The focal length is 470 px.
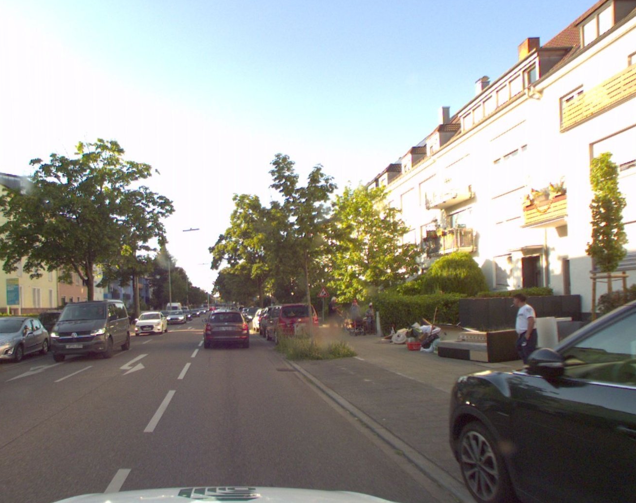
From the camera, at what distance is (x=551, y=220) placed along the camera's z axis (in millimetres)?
21180

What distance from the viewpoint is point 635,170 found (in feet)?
58.5

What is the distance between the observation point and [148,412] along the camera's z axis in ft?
21.2

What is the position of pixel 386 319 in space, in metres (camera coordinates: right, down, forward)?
(2.64, 2.85, 20.80)

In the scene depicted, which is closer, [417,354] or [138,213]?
[417,354]

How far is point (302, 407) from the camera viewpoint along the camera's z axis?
7.32m

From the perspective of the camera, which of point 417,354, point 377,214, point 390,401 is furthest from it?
point 377,214

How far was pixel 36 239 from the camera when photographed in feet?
82.2

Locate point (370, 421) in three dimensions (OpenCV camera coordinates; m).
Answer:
(0.65, 2.23, 6.44)

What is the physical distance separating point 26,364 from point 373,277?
20.8 meters

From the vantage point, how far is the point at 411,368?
11.3m

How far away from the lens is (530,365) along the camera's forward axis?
3.16m

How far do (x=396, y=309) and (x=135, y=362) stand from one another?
1170 cm

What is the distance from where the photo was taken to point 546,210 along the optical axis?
21.6m

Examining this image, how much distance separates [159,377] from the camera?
9.69m

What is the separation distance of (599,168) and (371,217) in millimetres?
16566

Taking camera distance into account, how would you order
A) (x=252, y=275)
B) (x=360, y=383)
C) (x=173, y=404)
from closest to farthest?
(x=173, y=404), (x=360, y=383), (x=252, y=275)

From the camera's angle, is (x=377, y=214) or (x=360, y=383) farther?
(x=377, y=214)

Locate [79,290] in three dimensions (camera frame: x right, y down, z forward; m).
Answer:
(-31.06, 4.66, 56.61)

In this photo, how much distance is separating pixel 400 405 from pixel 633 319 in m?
4.83

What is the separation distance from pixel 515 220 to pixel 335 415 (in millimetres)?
21580

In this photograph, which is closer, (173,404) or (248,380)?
(173,404)

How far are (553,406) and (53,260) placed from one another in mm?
24719
